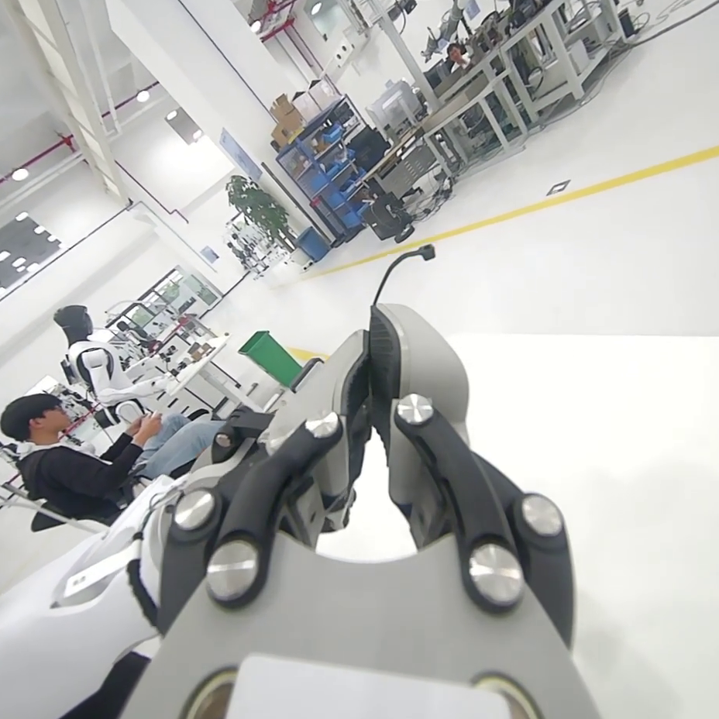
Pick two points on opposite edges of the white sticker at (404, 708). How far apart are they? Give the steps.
Actual size: about 3.5 cm
Opposite edges: (229, 708), (507, 708)
Size in pixels = 507 - 229 = 278 px
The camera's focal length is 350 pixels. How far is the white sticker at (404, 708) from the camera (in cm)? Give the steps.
Depth = focal length * actual size / size in pixels = 350 * 3.5 / 278 = 4.4 cm
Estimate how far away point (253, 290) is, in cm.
606.6
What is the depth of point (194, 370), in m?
2.58
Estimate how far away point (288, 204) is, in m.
5.13
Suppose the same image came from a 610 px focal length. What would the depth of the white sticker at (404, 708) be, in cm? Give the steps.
Depth = focal length * actual size / size in pixels = 610 * 3.5 / 278 = 7.7 cm
